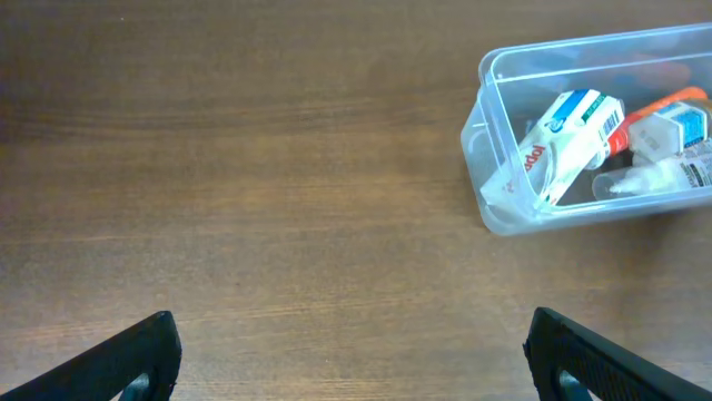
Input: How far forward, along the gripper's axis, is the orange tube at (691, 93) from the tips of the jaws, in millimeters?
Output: 284
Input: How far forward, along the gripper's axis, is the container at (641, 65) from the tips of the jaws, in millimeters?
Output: 257
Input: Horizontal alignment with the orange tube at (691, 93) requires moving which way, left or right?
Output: right
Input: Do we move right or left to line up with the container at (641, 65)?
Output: right
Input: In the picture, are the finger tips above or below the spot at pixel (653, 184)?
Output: below
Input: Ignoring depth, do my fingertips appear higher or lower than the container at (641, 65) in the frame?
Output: lower
